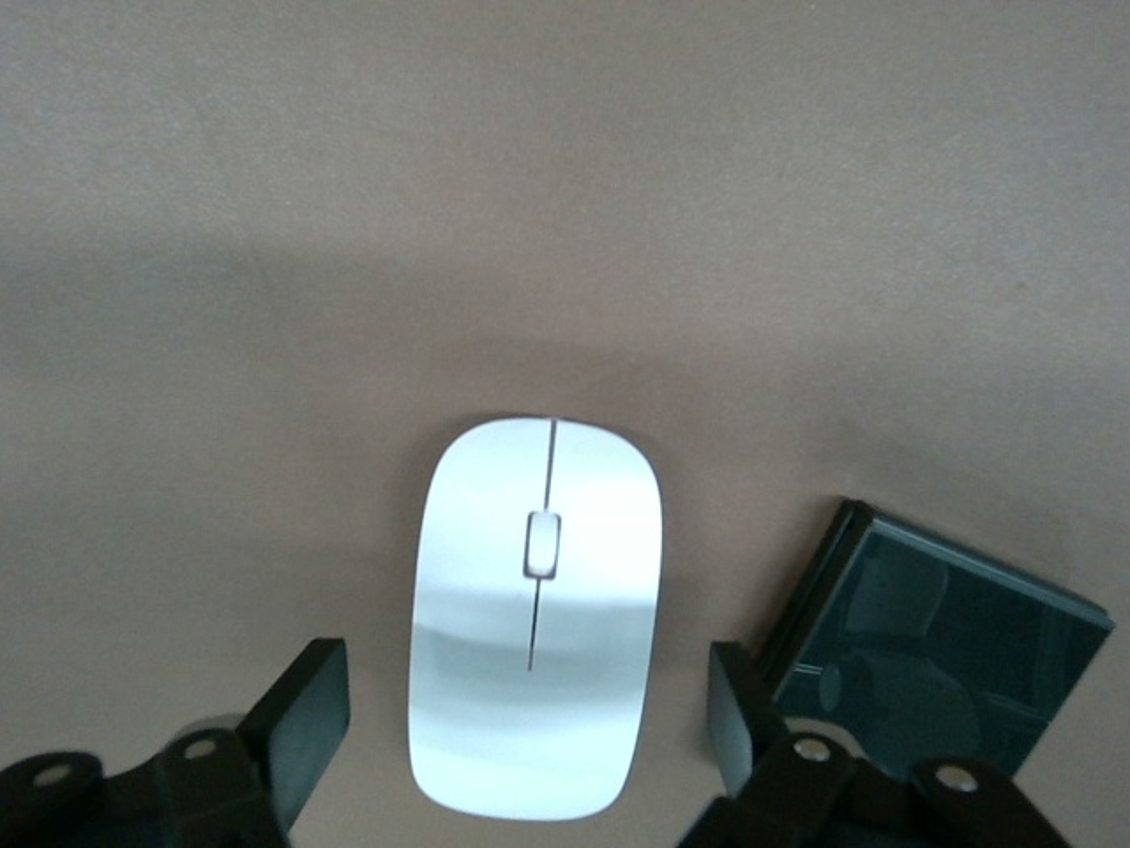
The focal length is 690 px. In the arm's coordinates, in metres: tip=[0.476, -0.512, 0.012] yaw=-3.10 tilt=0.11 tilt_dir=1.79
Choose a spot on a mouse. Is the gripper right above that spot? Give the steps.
Mouse: pixel (535, 612)
Going straight down, the gripper lands at: (527, 690)
Gap right in the image ≈ 0.003 m
Gap up in the image ≈ 0.024 m
Image right, in the arm's axes = (cos(yaw), sin(yaw)) = (cos(-3.10), sin(-3.10)) = (-0.999, -0.042)
Image up, in the arm's axes = (-sin(yaw), cos(yaw)) = (0.042, -0.999)
Move = gap right × image right + gap up × image up = 0.003 × (-0.999, -0.042) + 0.024 × (0.042, -0.999) = (-0.002, -0.024) m
Goal = tip + move = (0.476, -0.512) + (-0.002, -0.024) = (0.474, -0.536) m
Distance to move = √((-0.002)² + (-0.024)²) = 0.024 m
Lined up (within 0.02 m)? 0.024 ≥ 0.02, so no
